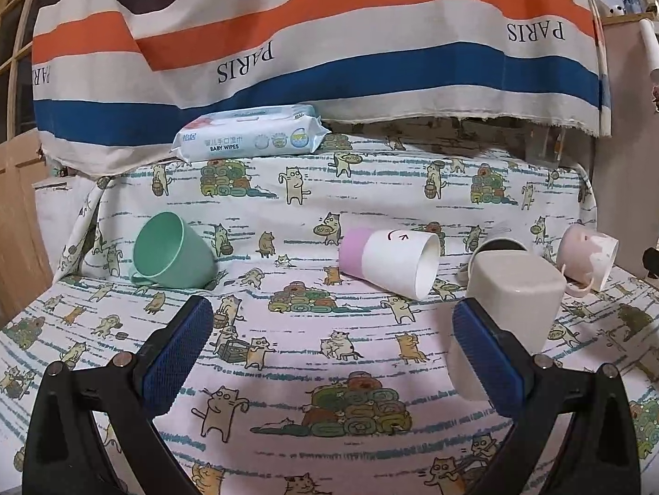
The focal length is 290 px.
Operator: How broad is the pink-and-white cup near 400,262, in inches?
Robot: around 2.6 inches
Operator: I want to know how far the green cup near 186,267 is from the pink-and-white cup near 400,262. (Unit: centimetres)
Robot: around 24.6 centimetres
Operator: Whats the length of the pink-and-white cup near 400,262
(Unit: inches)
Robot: around 5.0 inches
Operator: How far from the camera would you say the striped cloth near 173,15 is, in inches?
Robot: around 11.9 inches
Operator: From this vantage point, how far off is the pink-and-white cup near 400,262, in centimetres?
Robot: around 28.8 centimetres
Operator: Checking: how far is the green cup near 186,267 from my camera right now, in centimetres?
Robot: around 30.8 centimetres
